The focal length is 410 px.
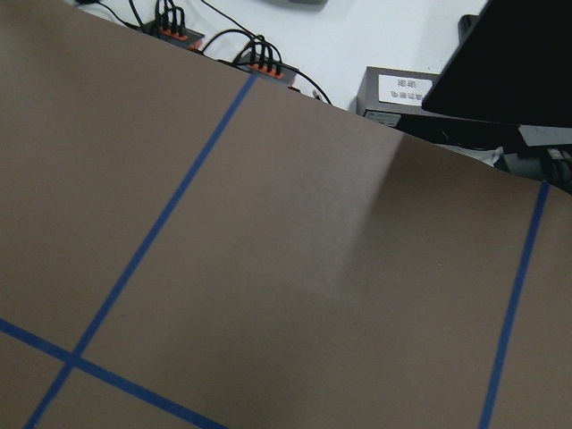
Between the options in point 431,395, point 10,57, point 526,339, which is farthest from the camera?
point 10,57

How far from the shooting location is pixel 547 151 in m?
0.586

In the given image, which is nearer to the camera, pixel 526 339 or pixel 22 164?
pixel 526 339

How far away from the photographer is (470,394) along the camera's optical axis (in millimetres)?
422

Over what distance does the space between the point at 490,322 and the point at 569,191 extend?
23.2 cm

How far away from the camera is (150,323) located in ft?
1.399

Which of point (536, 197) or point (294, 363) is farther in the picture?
point (536, 197)

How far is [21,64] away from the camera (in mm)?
536

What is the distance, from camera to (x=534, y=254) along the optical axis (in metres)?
0.484

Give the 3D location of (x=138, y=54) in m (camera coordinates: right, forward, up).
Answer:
(-0.199, 0.554, 0.213)

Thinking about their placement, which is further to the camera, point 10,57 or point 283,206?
point 10,57

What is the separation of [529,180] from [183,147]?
43.6 cm

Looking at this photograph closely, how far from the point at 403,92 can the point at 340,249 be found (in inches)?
11.12

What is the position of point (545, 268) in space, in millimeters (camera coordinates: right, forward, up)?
(302, 478, -65)

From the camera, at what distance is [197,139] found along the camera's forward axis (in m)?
0.512

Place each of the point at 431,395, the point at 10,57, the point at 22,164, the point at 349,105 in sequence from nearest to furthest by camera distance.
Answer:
the point at 431,395
the point at 22,164
the point at 10,57
the point at 349,105

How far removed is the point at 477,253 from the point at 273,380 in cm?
27.3

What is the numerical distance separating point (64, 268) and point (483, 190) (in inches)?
19.46

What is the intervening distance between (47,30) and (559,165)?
2.399 feet

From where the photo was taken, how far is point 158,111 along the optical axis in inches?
20.60

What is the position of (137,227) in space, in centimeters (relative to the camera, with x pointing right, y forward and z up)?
(-16.8, 46.4, -1.6)

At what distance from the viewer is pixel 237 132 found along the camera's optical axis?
519mm

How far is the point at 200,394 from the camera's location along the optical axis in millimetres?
405
